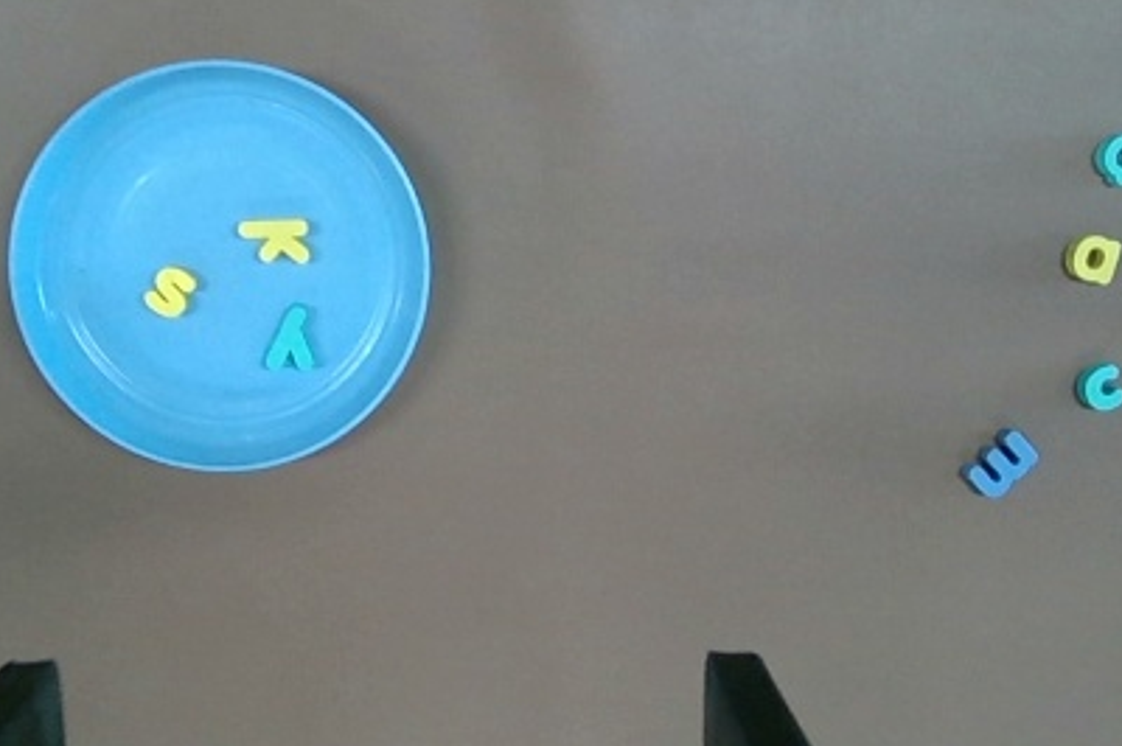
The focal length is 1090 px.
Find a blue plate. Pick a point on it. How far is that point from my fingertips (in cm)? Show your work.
Where the fingertips would meet: pixel (389, 678), depth ≈ 16.4 cm
Blue plate: pixel (214, 340), depth ≈ 54.3 cm
Ahead = object depth − fingertip depth = 54.3 − 16.4 = 37.9 cm
Right of the fingertips ≈ -11.1 cm
Down from the fingertips ≈ -2.6 cm
Straight-line distance = √(ahead² + right² + down²) = √(37.9² + (-11.1)² + (-2.6)²) = 39.6 cm
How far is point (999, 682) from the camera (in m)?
0.617
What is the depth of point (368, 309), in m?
0.546
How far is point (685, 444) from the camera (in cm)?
57.8
